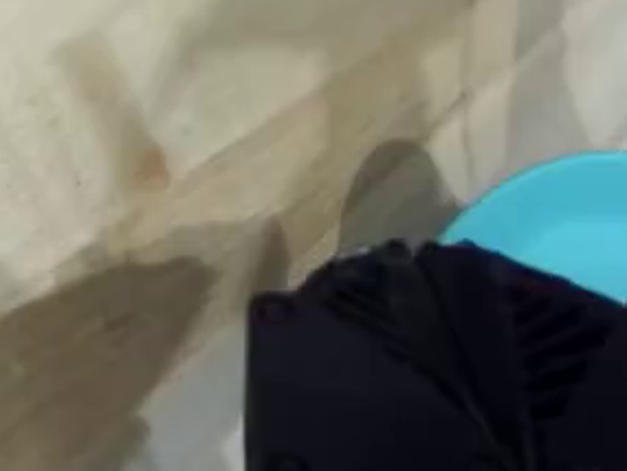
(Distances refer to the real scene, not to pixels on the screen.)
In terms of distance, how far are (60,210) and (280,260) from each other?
3.23 inches

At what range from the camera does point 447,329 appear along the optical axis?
0.554 ft

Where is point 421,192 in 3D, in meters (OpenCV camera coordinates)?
(0.041, -0.017, 0.313)

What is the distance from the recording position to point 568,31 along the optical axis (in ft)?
1.353

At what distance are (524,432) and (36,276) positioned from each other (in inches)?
4.43

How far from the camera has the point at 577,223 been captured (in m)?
0.245

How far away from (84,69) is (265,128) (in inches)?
2.64

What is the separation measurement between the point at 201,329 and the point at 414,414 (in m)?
0.100

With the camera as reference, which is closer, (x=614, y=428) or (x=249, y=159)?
(x=614, y=428)

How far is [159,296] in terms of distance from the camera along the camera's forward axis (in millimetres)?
215

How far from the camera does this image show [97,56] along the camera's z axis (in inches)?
7.68

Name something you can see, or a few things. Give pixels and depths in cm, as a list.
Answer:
- turquoise disc (621, 227): 25.7 cm

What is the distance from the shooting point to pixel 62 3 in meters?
0.186

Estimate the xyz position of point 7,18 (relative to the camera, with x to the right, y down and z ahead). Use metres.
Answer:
(-0.070, -0.049, 0.175)

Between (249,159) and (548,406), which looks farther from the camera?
(249,159)

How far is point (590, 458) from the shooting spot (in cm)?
13.7

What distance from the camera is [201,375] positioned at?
229 mm

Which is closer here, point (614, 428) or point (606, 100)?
point (614, 428)
